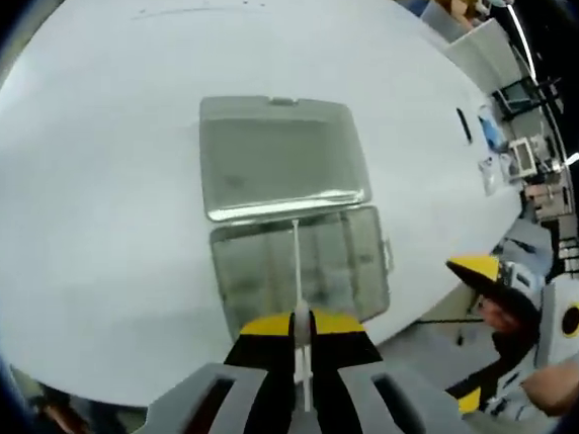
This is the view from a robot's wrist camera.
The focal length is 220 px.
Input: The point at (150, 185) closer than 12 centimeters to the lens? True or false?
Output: false
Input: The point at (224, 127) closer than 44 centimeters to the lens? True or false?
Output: true
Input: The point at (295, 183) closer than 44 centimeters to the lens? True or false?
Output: true
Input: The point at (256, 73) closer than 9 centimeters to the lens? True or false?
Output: false
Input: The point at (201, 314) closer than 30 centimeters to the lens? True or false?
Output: true
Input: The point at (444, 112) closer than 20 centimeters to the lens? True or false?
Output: false
